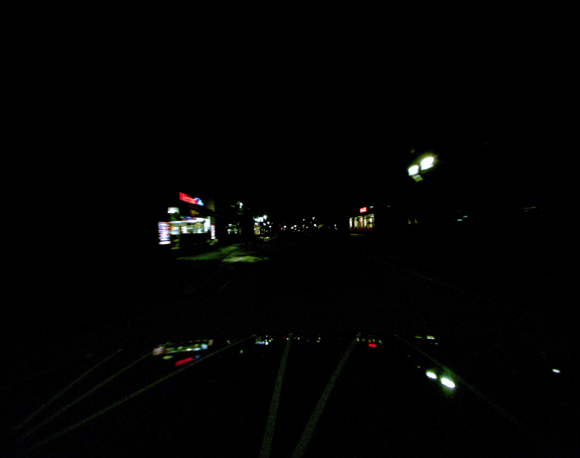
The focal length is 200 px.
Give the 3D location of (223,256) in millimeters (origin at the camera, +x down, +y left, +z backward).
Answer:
(1619, 4376, -13184)

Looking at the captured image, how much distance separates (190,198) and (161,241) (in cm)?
455

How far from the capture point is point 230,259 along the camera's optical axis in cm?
1190

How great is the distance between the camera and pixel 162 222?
37.6ft

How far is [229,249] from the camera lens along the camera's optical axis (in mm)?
17497

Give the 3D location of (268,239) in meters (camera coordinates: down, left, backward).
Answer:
(1.05, 2.79, -24.90)

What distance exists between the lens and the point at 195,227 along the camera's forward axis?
729 inches

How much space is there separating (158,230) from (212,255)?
3.76 meters

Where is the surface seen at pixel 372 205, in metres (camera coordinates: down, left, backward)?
(-1.92, -5.99, -14.99)

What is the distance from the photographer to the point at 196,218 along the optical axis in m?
15.7

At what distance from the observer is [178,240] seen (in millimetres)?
13065

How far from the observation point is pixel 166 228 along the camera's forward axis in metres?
11.7

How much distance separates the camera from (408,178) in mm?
22762

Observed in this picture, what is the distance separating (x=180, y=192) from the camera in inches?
526
